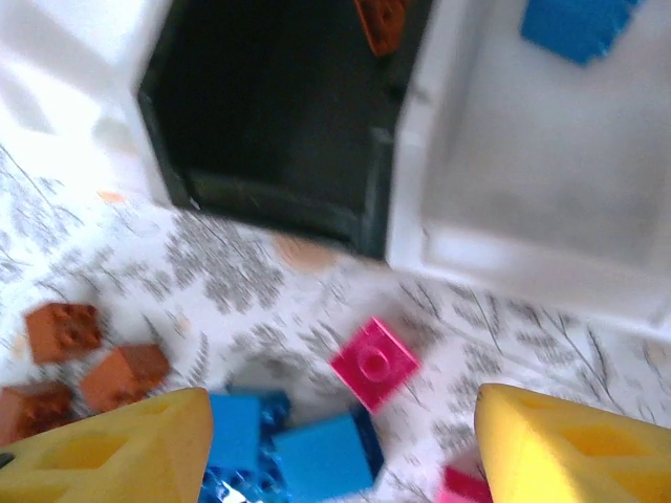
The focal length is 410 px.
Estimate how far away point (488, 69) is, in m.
0.218
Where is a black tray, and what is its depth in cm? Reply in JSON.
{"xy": [283, 105], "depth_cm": 24.6}
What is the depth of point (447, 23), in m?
0.148
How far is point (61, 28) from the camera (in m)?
0.249
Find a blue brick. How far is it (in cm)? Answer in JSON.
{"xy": [575, 21], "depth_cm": 18.5}
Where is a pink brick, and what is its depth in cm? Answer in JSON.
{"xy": [374, 362], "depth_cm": 18.8}
